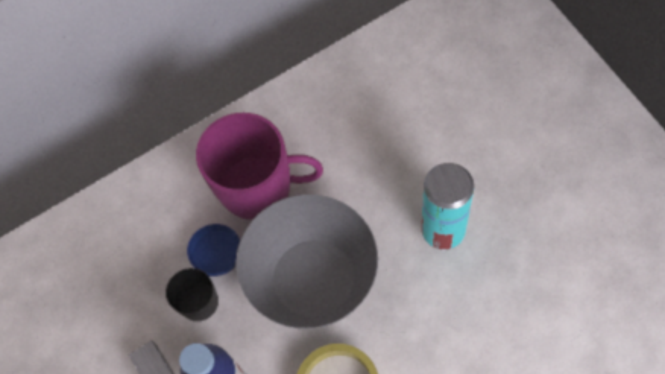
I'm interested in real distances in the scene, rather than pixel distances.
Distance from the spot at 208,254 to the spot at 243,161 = 126 millimeters
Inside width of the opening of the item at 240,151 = 91 millimeters
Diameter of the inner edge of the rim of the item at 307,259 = 154 millimeters
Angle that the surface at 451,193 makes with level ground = 0°
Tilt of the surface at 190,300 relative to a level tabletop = 0°
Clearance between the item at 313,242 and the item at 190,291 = 35 millimeters
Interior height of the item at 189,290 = 42 millimeters
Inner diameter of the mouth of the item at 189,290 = 52 millimeters
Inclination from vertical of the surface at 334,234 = 30°
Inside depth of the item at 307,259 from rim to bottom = 65 millimeters
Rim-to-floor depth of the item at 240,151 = 93 millimeters
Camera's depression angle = 65°
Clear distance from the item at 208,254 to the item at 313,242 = 27 millimeters
